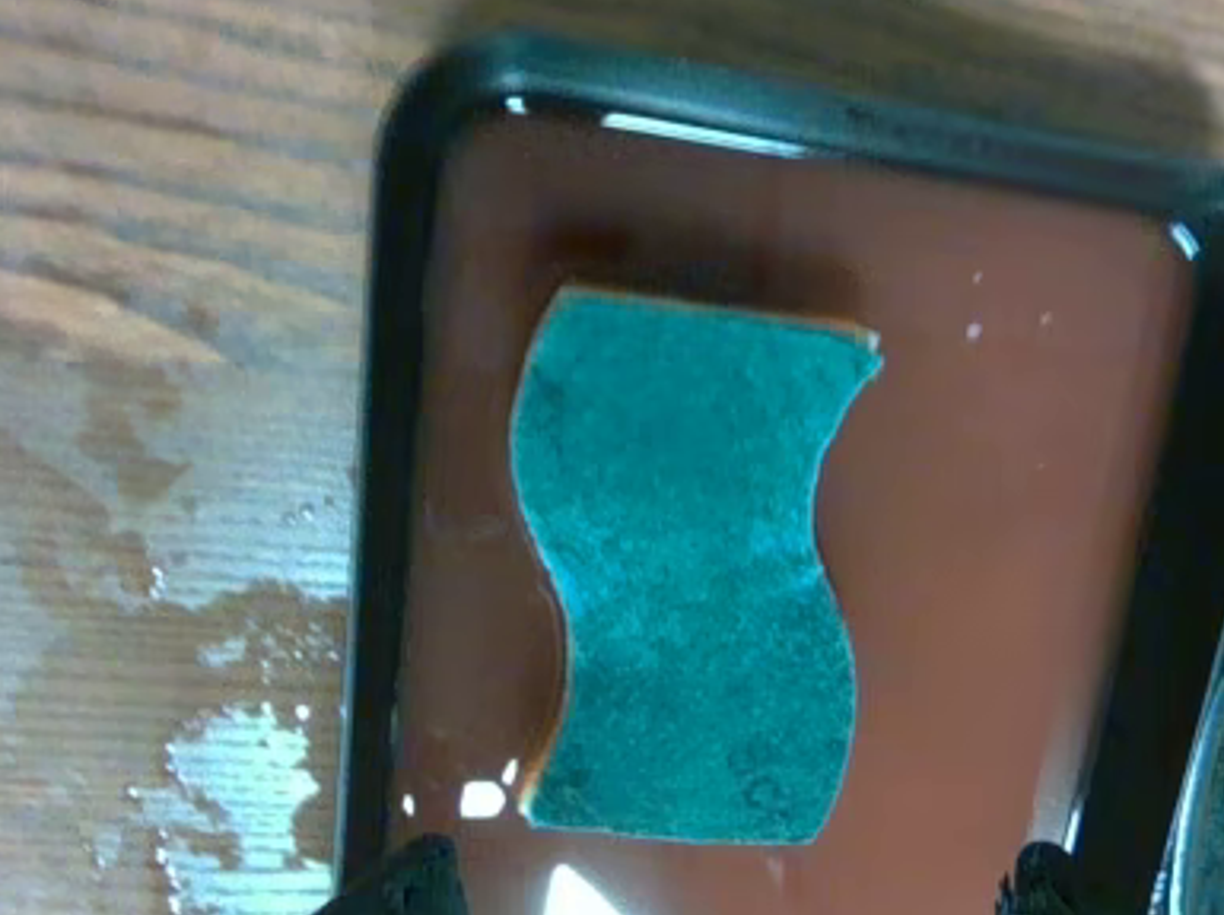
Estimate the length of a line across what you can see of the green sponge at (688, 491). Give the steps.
Physical size: about 11.4 cm
Edge pixels: (664, 835), (702, 306)
Size in pixels = sqrt((702 - 664)^2 + (835 - 306)^2) = 530 px
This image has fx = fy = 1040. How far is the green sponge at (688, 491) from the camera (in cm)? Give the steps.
Depth = focal length * physical size / size in pixels = 1040 * 11.4 / 530 = 22.4 cm
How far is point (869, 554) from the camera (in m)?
0.250
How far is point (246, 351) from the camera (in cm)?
22.1
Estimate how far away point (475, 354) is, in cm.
22.1
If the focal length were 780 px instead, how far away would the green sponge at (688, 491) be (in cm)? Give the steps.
Depth = focal length * physical size / size in pixels = 780 * 11.4 / 530 = 16.8 cm
